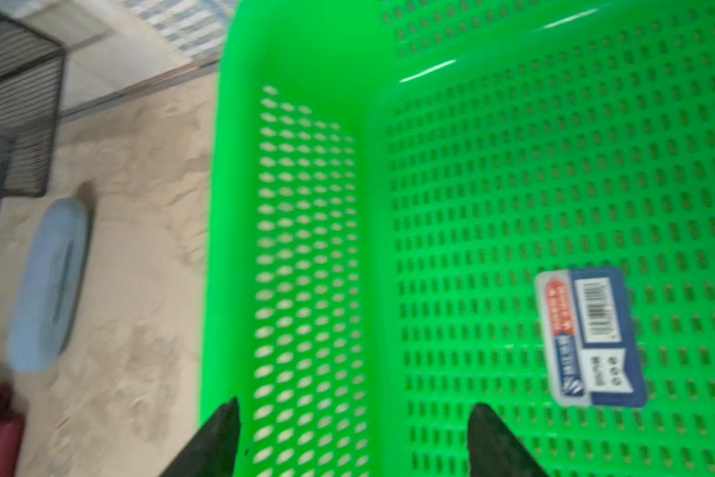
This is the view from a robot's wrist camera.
Does the green basket at column 526, row 84 lie on the left-hand or right-hand side of the gripper? Tell me briefly.
Answer: Should be right.
how much further does the gripper need to advance to be level with the green basket at column 526, row 84
Answer in millimetres. Tell me briefly.
Answer: That'd be 152 mm.
